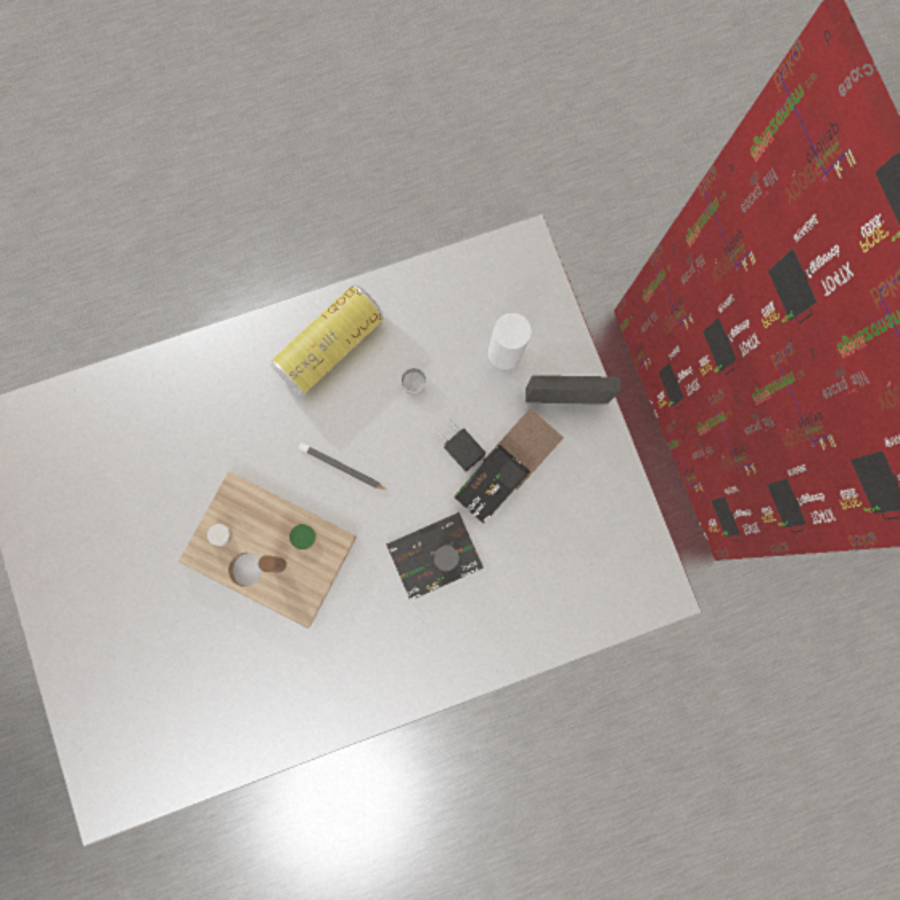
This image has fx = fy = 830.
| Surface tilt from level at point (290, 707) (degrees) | 0 |
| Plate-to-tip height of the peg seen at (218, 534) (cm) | 1.6 |
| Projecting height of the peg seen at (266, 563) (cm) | 6.9 |
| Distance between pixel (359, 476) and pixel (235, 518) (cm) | 14.4 |
